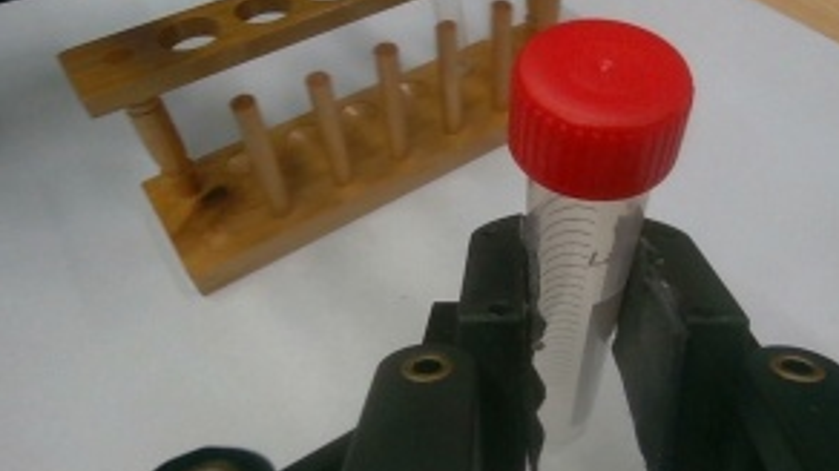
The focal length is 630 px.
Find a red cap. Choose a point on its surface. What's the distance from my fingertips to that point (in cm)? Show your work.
Where the fingertips would meet: pixel (562, 274), depth ≈ 11.2 cm
Red cap: pixel (601, 87), depth ≈ 5.7 cm
Ahead = object depth - fingertip depth = 5.7 - 11.2 = -5.5 cm
Right of the fingertips ≈ -0.1 cm
Down from the fingertips ≈ -2.0 cm
Total distance = sqrt(ahead^2 + right^2 + down^2) = sqrt((-5.5)^2 + (-0.1)^2 + (-2.0)^2) = 5.9 cm
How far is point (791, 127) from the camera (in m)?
0.340
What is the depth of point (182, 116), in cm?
33.9
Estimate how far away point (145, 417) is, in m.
0.229
